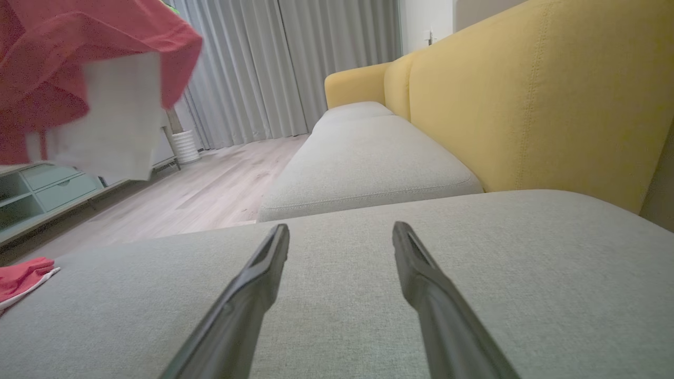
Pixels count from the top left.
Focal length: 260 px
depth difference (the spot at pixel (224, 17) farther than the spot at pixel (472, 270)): 113.8 inches.
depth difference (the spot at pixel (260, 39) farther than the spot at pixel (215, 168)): 22.9 inches.
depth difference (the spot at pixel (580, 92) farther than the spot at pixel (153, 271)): 2.8 inches.
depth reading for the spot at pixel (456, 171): 24.3 inches.
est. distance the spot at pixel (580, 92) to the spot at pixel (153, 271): 29.4 inches.
